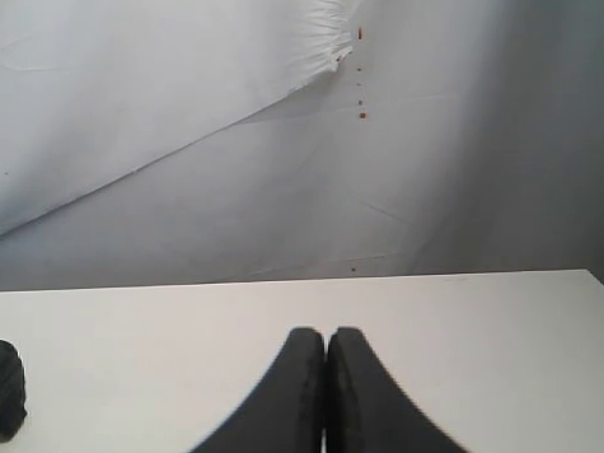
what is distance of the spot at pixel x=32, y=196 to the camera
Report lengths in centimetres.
94.6 cm
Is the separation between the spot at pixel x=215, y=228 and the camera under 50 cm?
no
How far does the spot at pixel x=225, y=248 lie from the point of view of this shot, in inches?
39.1 in
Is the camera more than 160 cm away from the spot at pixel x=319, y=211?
no
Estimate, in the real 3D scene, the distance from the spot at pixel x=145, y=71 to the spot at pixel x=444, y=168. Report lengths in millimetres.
460 mm
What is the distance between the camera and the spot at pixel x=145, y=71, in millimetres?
887 mm
